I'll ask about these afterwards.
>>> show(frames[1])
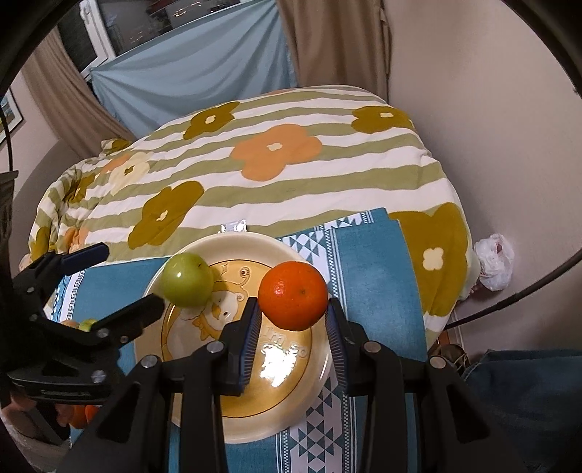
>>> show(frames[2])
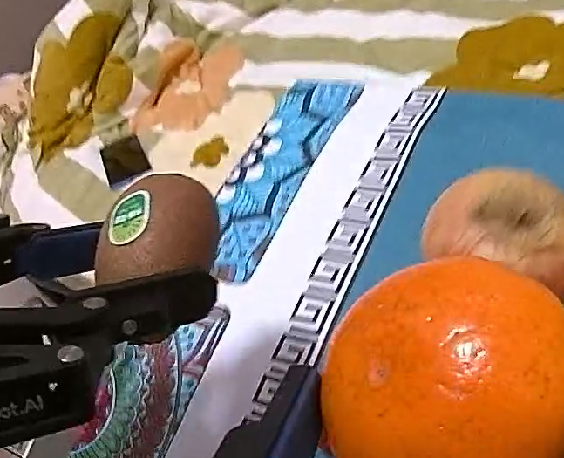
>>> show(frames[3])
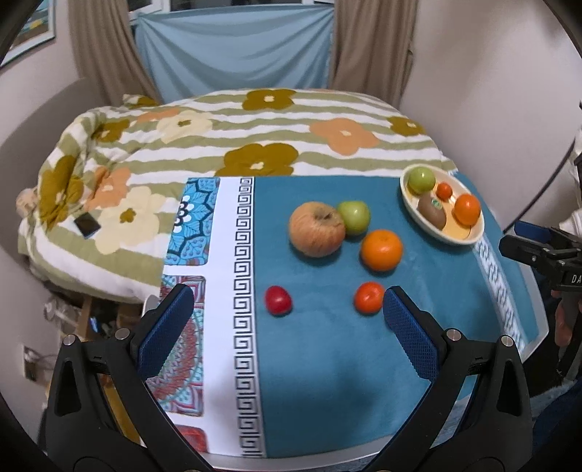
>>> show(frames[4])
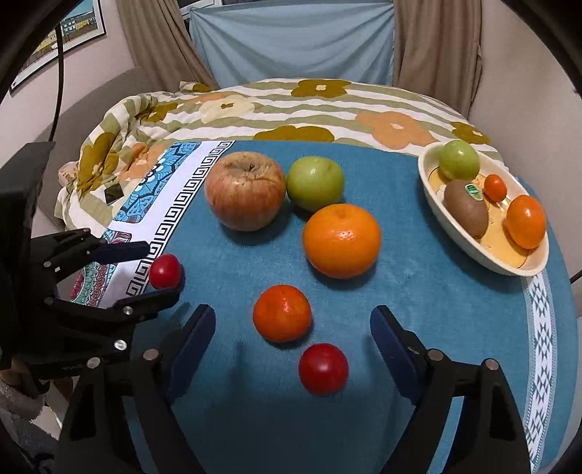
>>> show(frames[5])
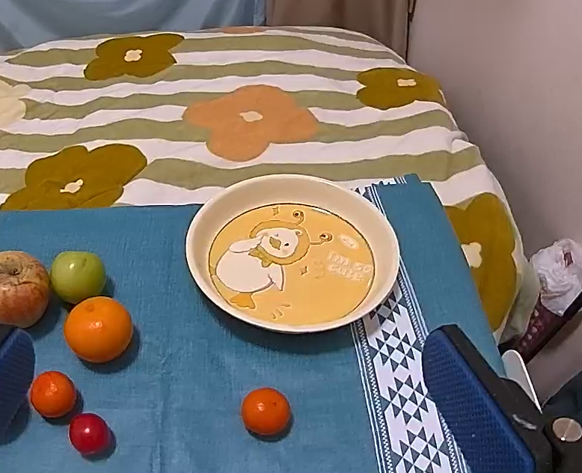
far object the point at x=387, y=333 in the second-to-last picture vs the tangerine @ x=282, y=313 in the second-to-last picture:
the tangerine @ x=282, y=313 in the second-to-last picture
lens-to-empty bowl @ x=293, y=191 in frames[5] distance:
50 cm
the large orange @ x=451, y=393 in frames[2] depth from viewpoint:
9 cm
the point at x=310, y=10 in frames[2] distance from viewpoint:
93 cm
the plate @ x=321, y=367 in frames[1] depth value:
15 cm
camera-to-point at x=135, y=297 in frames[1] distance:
25 cm
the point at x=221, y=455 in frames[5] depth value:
31 cm
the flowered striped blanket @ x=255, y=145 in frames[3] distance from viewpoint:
77 cm
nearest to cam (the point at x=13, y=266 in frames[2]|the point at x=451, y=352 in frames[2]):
the point at x=451, y=352 in frames[2]
